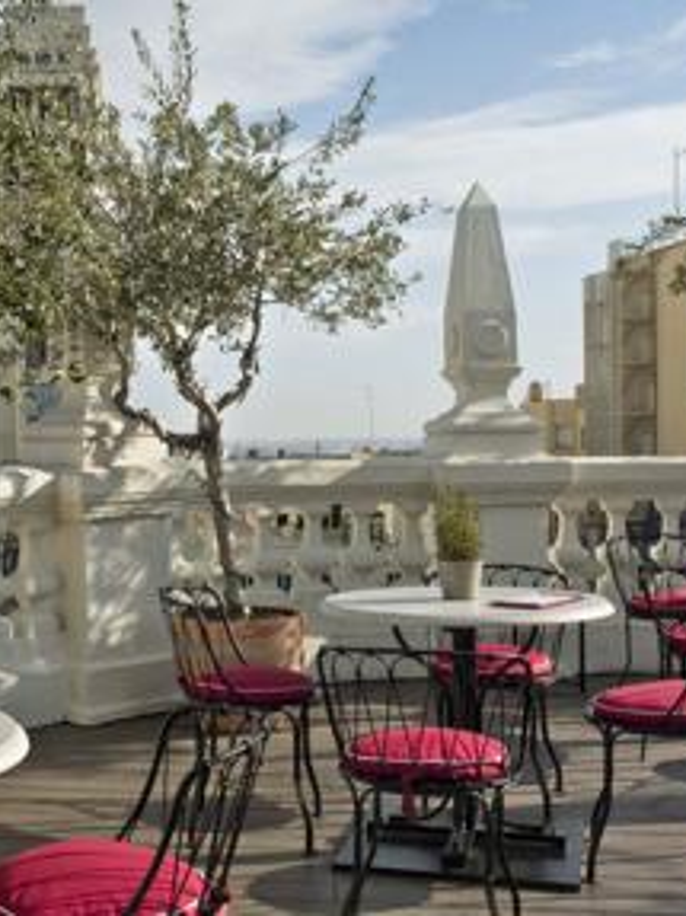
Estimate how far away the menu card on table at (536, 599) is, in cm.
527.0
